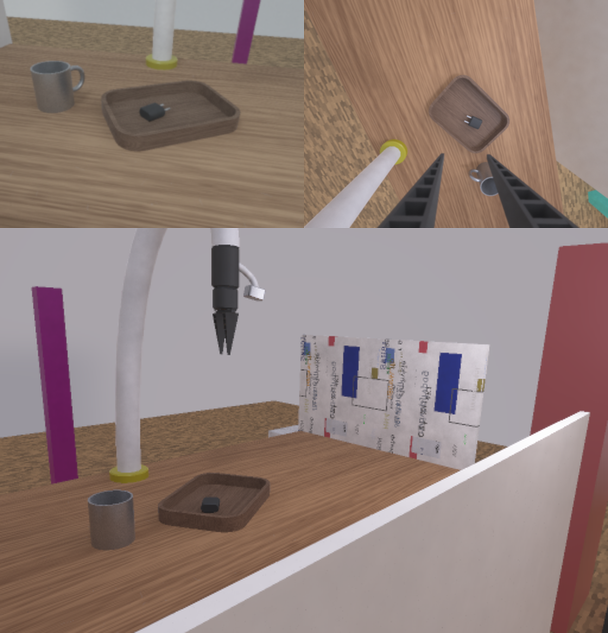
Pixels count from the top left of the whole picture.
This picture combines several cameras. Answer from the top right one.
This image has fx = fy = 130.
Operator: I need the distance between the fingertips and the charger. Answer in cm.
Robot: It's 30.0 centimetres.
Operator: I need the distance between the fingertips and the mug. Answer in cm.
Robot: It's 34.7 centimetres.
